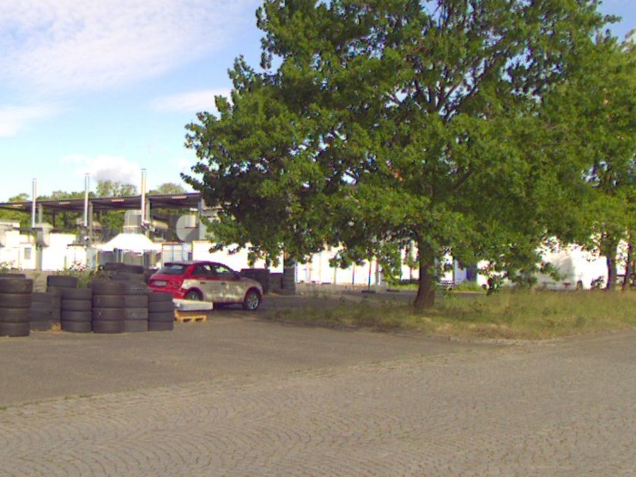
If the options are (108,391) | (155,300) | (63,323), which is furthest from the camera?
(155,300)

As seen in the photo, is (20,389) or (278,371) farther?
(278,371)

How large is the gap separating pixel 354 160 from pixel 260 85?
9.82 feet

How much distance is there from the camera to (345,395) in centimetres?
934

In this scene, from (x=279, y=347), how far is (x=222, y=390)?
4390 millimetres

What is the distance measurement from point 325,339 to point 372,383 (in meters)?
5.23

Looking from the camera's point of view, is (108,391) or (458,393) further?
(458,393)

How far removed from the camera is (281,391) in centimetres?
931

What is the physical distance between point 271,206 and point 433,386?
48.2 feet

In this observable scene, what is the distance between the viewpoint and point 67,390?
864 cm

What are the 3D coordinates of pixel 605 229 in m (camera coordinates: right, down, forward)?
(10.97, -0.33, 36.40)

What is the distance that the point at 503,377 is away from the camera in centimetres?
1150

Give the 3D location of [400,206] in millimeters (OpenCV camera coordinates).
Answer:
(1610, -641, 18288)

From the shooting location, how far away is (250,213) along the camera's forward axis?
74.6 ft

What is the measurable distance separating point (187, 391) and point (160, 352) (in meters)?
3.30

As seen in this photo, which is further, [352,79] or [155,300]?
[352,79]

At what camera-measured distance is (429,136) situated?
19329 millimetres

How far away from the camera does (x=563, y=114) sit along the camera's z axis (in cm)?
1969

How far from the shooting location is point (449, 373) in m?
11.8

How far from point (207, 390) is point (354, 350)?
5.14m

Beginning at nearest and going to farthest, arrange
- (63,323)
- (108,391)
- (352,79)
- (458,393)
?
(108,391), (458,393), (63,323), (352,79)

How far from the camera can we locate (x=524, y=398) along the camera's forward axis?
32.0ft

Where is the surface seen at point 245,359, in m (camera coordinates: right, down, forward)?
(-1.03, 1.64, 11.84)
